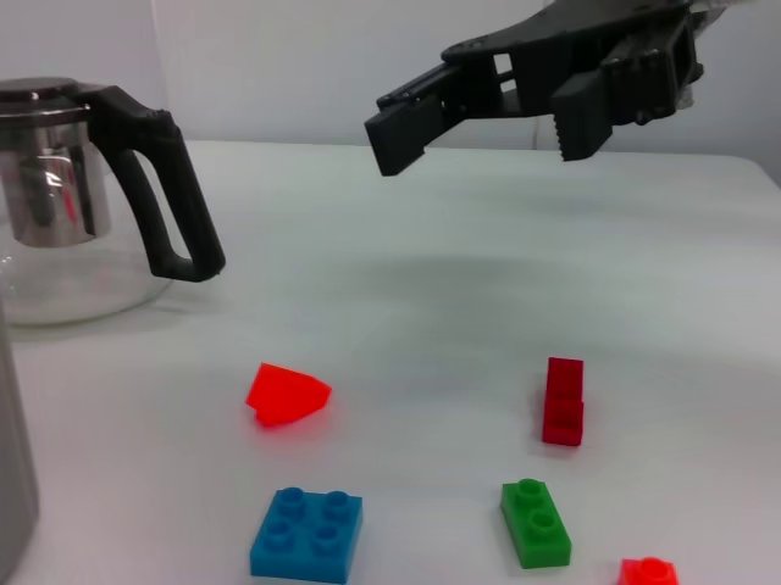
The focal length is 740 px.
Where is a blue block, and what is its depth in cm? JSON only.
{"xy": [308, 536], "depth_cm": 24.5}
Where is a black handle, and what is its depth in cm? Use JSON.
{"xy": [123, 127], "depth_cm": 37.8}
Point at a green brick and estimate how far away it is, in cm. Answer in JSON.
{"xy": [535, 527], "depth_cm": 24.2}
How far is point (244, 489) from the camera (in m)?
0.283
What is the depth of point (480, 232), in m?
0.533
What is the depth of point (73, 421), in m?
0.327
